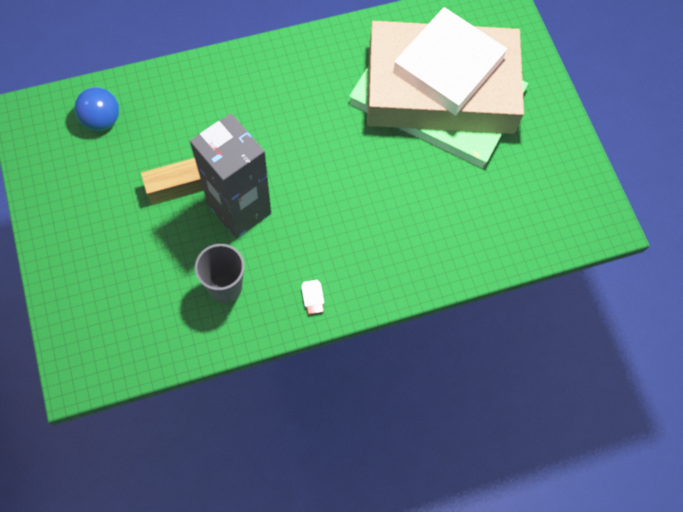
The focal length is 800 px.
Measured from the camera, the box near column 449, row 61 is 120.1 cm away.
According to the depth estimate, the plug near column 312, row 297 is 117.2 cm from the camera.
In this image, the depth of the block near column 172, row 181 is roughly 119.7 cm.
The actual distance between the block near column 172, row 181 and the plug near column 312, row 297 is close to 27.3 cm.
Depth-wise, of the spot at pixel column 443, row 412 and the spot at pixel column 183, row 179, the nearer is the spot at pixel column 183, row 179.
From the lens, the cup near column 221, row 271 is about 117.9 cm away.
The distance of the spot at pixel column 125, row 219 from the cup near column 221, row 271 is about 17.3 cm.
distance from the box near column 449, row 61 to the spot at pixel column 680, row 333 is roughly 113.4 cm
